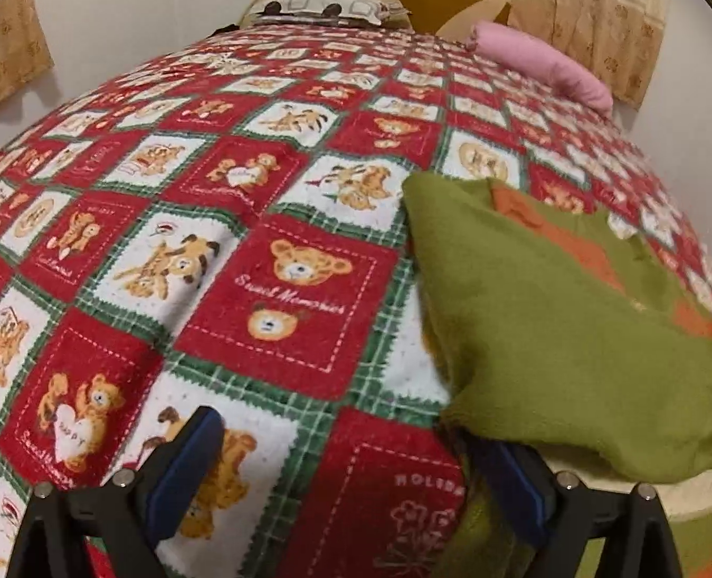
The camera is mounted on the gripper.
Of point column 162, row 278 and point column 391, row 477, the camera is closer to point column 391, row 477.
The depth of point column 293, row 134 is 0.26 metres.
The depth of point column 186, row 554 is 0.07 metres.
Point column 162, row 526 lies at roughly 0.05 metres from the camera.
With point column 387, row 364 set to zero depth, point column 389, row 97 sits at 0.22 metres.
